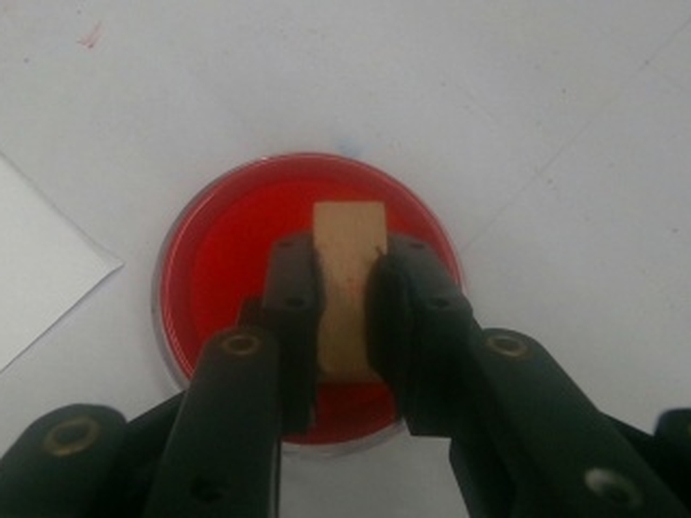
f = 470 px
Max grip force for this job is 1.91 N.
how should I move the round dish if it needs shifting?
Keep it level and slide it slowly in case its contents can spill.

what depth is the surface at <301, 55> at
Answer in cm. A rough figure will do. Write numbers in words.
sixteen centimetres

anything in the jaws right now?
A tan rectangular block

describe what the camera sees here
A dark two-fingered gripper has a tan block between its jaws over a round red dish on a white surface, with a white sheet at the left edge.

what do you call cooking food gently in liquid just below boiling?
Simmering

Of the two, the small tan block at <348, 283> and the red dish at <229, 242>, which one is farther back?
the red dish

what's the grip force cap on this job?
The grip force is capped at 1.91 N.

